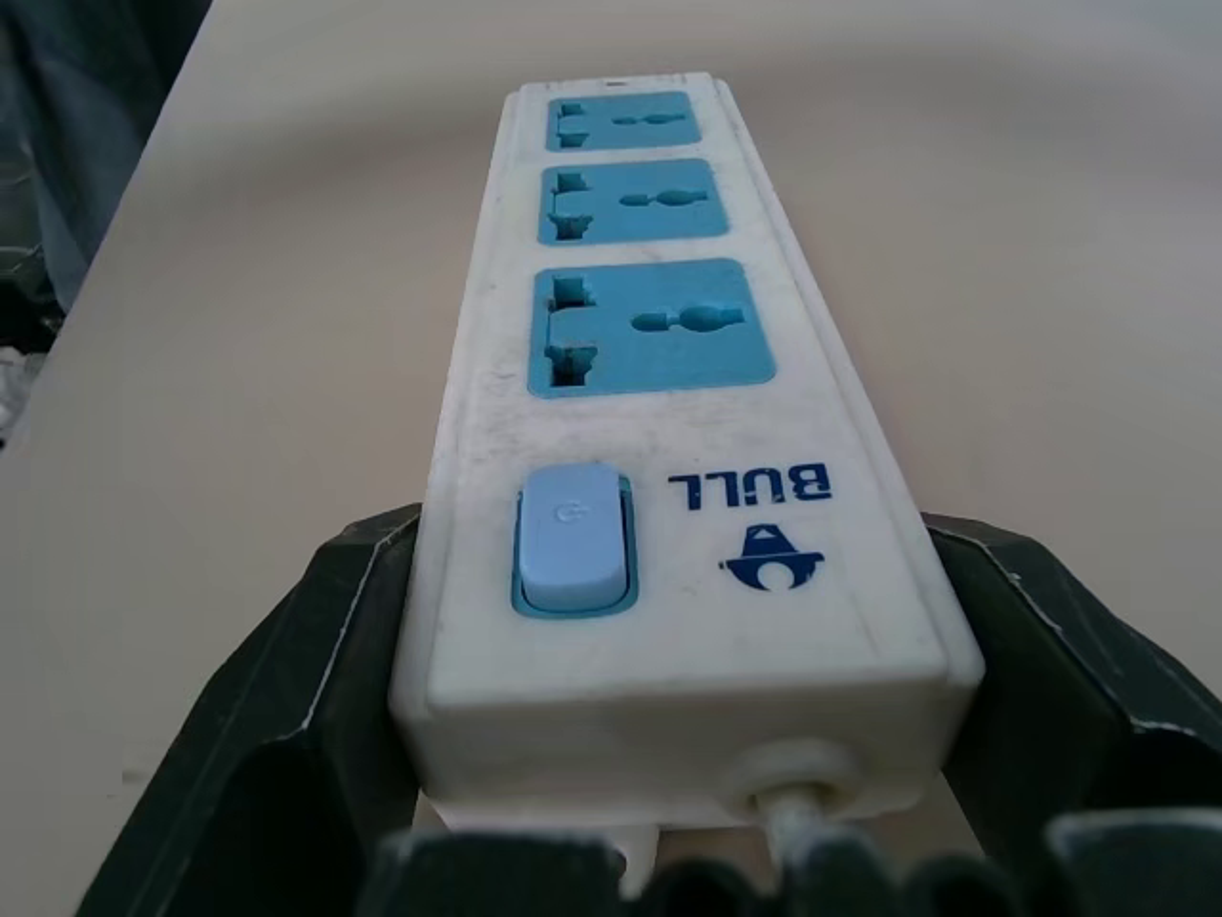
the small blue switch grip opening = 1 centimetre
